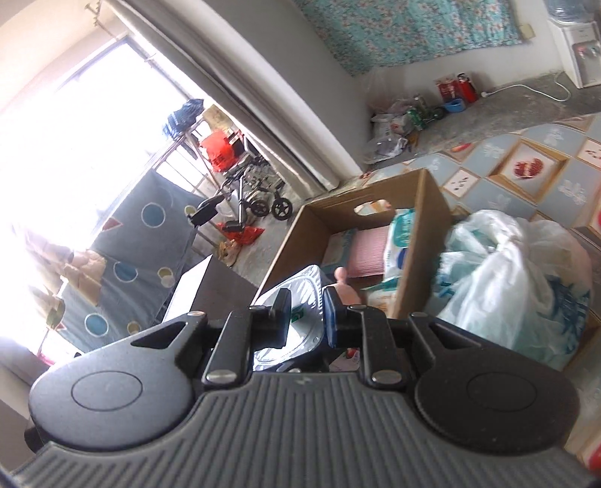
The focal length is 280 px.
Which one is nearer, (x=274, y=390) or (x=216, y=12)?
(x=274, y=390)

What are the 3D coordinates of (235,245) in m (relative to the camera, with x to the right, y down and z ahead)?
(-0.589, 0.146, 2.373)

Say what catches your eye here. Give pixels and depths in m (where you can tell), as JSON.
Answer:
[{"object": "crumpled white plastic bag", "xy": [518, 277], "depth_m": 0.216}, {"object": "patterned quilt", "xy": [564, 180]}, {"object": "pink folded cloth", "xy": [368, 247], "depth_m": 0.522}]

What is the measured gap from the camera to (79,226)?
194.4cm

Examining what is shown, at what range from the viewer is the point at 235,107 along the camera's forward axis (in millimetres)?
1588

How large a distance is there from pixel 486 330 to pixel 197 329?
0.251 meters

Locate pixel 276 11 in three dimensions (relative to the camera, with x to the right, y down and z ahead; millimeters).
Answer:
(-180, -1406, 1421)

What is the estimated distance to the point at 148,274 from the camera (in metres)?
2.149

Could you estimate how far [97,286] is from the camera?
4.866 ft

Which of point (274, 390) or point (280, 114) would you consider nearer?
point (274, 390)

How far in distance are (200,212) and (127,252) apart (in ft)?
2.587

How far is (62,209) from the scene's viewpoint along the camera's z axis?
1.832m

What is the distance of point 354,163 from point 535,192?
4.755 ft

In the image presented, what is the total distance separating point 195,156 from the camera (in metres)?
2.506

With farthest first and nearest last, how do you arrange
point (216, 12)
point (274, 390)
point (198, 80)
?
point (198, 80), point (216, 12), point (274, 390)

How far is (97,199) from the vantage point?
2.077 meters

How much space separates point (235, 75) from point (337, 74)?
691mm

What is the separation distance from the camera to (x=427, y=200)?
1.266 ft
